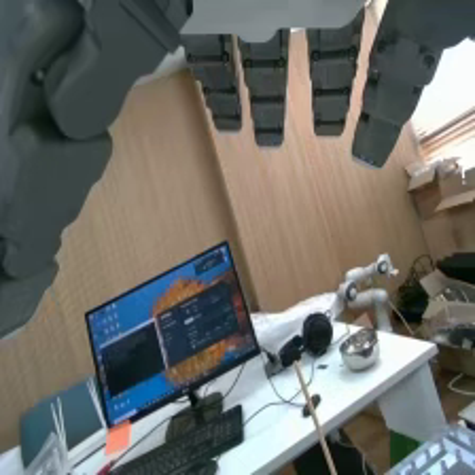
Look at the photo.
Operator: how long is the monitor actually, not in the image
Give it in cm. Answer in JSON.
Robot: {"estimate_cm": 53.2}
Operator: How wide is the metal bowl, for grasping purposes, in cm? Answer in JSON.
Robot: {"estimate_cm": 10.2}
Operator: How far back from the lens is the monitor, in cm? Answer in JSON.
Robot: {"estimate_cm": 101.5}
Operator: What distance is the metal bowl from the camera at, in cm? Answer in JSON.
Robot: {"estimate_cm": 79.6}
